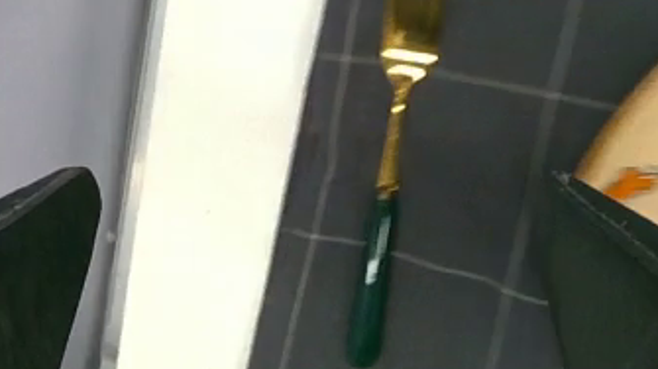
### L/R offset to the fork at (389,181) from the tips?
2.6 cm to the right.

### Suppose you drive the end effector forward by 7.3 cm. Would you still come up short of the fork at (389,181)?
Yes.

